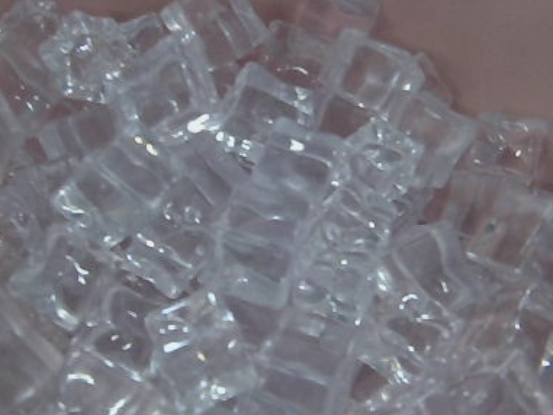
What is the direct line distance between the spot at (32, 367) and the spot at (356, 285) in mm?

80 millimetres

The spot at (441, 109) nearer to the lens than the spot at (356, 285)?

no

Say which is more distant from the camera: the spot at (32, 367) or the spot at (369, 171).

the spot at (369, 171)

How far away from the viewer does the spot at (322, 214) sit in mm?

183 millimetres

